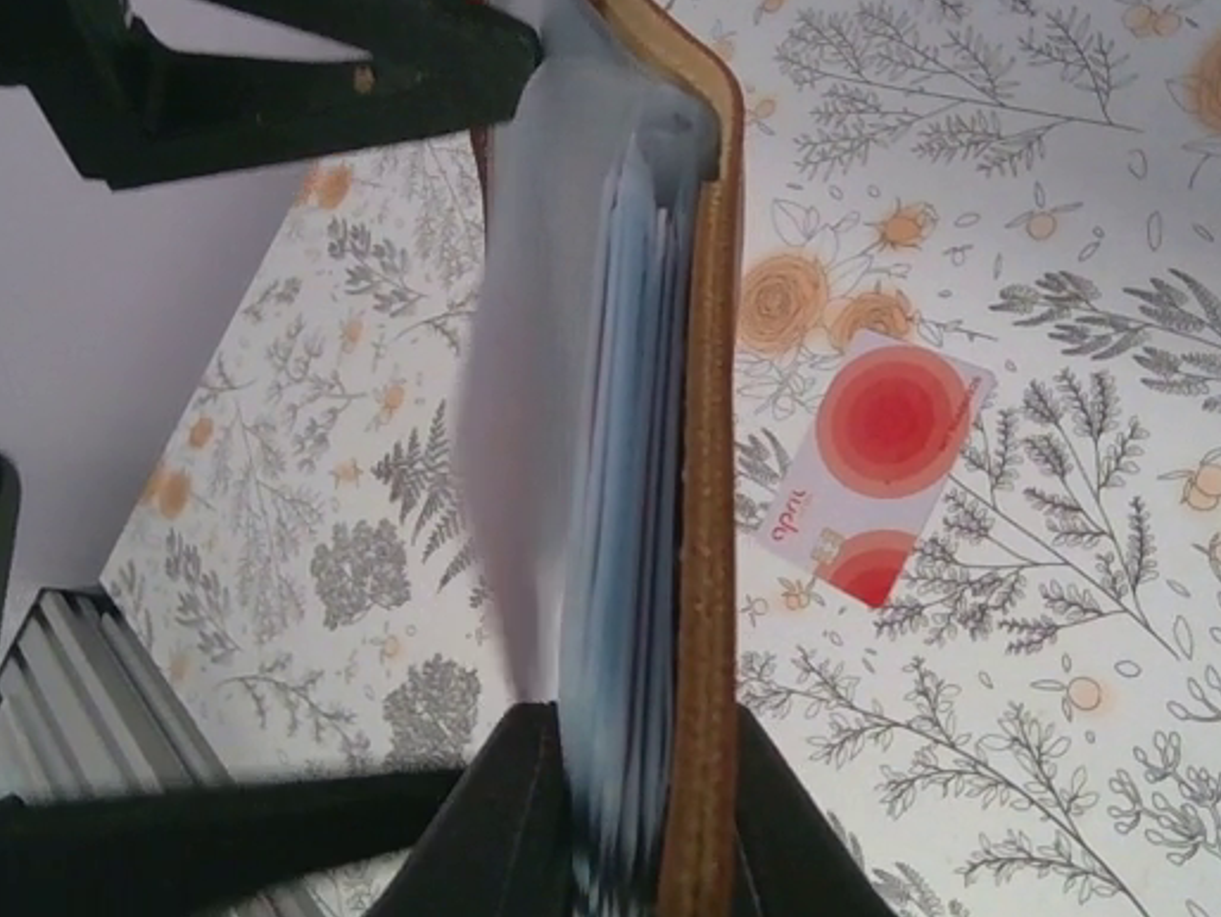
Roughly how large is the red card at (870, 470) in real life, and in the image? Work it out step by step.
Real size ≈ 8.6 cm
Edge pixels: (817, 576), (931, 349)
Size in pixels = √((931 - 817)² + (576 - 349)²) = 254 px
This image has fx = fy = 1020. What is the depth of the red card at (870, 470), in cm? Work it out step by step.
Distance from the camera = focal length × real size / size in pixels = 1020 × 8.6 / 254 = 34.5 cm
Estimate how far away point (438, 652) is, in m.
0.439
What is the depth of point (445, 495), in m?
0.464
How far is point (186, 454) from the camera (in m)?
0.604
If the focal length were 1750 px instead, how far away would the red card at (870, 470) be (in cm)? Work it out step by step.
Distance from the camera = focal length × real size / size in pixels = 1750 × 8.6 / 254 = 59.3 cm
